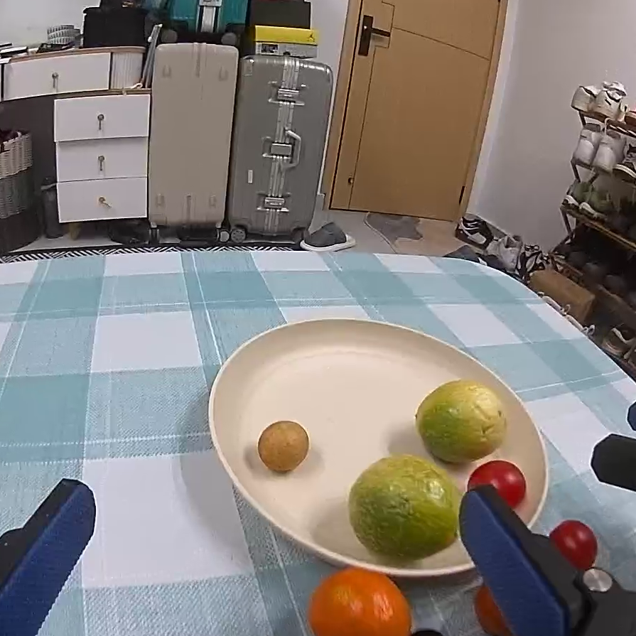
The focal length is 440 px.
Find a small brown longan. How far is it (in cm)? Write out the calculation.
Pixel: (281, 445)
Edge pixels: (257, 446), (308, 446)
Apparent size = 308 - 257 = 51 px
Real size ≈ 2.6 cm
Distance from the camera = focal length · real size / apparent size = 440 · 2.6 / 51 = 22.4 cm
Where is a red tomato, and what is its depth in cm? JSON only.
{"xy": [494, 471], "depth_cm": 20.0}
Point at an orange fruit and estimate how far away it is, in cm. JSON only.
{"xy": [357, 612], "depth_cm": 13.1}
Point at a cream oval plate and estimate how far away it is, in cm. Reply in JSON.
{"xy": [352, 381], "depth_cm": 29.0}
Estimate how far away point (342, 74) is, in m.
1.787
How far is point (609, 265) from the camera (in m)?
1.344
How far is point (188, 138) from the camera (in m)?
1.400
